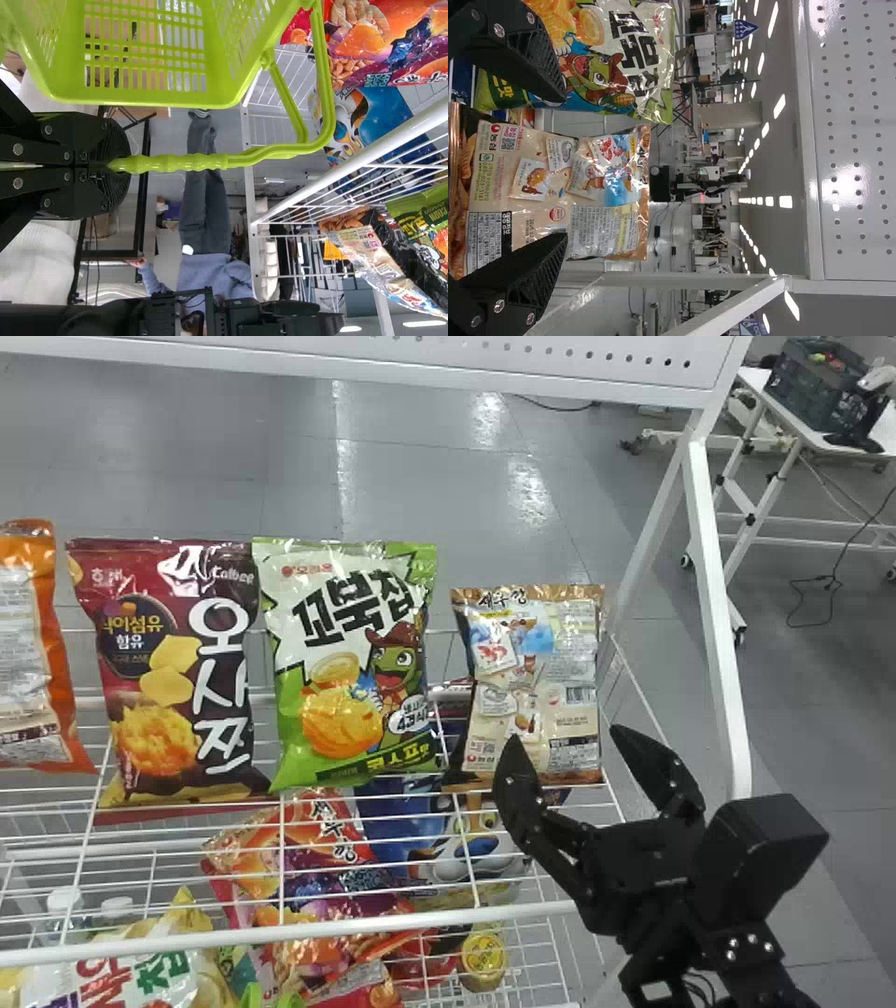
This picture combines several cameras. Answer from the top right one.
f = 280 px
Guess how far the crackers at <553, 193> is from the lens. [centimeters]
I'd estimate 27.9 centimeters.
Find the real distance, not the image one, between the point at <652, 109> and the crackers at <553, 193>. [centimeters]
About 17.0 centimeters, straight-line.
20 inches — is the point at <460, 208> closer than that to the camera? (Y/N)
Y
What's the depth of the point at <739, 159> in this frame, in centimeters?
Close to 597.9 centimeters.
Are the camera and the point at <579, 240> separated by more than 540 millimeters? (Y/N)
N
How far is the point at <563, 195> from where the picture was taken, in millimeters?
It's 285 millimeters away.
